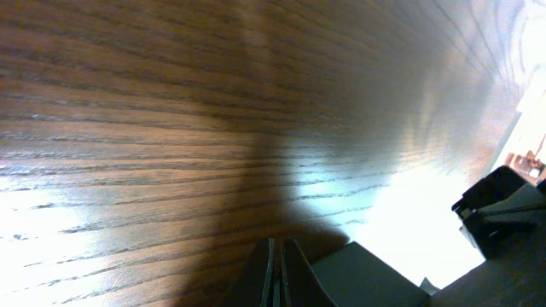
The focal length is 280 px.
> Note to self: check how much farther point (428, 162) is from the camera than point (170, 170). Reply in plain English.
247 millimeters.
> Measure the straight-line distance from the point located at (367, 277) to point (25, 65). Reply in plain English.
Roughly 257 millimeters.
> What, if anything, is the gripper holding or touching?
The gripper does not appear to be holding anything.
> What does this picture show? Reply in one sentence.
It shows a close view of a brown wood-grain surface with bright glare on it and dark gripper parts at the lower edge and right side.
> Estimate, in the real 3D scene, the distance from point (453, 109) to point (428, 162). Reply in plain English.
Straight line: 72 millimeters.
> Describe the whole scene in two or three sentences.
A brown surface with dark wood grain fills most of the view, with shadows and bright patches of reflected light across it. Black parts that look like a gripper come in from the bottom and the right. A small, blurry reddish-brown shape is visible at the right edge against a pale area.
